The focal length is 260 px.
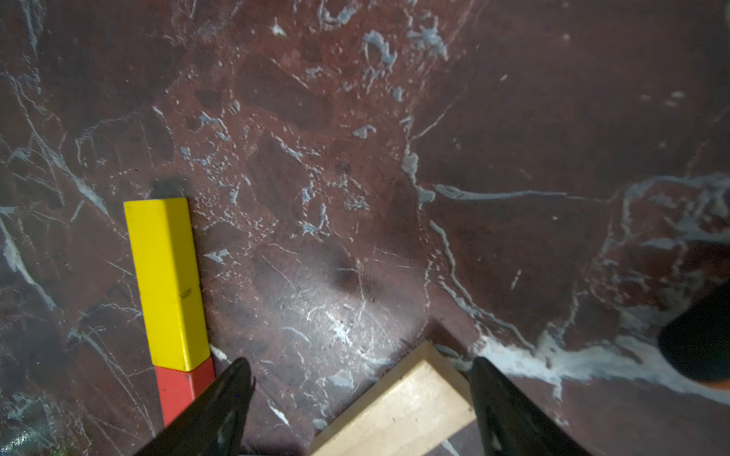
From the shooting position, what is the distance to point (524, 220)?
0.099 m

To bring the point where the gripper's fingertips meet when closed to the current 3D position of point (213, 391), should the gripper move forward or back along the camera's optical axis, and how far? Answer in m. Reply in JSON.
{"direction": "back", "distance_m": 0.020}

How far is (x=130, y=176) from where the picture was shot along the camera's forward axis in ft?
0.508

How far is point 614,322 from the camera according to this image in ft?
0.315

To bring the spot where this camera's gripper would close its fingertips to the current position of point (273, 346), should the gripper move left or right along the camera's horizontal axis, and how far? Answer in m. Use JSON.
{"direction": "left", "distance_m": 0.048}

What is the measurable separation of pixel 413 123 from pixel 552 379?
0.113 metres

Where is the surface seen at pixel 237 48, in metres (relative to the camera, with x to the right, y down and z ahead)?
(-0.059, -0.079, 0.123)

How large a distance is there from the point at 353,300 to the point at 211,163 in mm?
101

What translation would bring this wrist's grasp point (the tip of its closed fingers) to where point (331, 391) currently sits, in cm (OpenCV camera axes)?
(-1.5, 3.3, 4.1)

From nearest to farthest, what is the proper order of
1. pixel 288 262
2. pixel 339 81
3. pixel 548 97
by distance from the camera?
pixel 548 97, pixel 339 81, pixel 288 262

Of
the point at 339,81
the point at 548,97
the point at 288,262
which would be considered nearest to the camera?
the point at 548,97

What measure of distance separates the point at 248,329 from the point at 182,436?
0.285 feet

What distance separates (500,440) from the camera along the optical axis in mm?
80

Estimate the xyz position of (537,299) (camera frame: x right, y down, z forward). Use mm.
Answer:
(71, 28, 102)

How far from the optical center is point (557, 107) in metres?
0.091

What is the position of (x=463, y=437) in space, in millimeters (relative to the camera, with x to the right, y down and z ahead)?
(49, 94, 120)

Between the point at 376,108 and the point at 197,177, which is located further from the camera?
the point at 197,177

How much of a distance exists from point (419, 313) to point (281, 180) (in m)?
0.088

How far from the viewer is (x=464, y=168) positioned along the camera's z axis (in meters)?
0.103

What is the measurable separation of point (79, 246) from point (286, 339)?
0.543 feet

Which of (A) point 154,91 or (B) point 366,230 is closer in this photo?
(B) point 366,230

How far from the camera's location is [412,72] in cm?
10.3

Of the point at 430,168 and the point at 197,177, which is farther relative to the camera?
the point at 197,177

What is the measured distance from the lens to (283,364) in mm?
143

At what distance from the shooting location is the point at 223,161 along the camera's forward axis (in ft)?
0.442

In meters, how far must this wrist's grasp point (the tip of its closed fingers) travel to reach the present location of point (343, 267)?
0.043

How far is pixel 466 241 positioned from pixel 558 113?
5.3cm
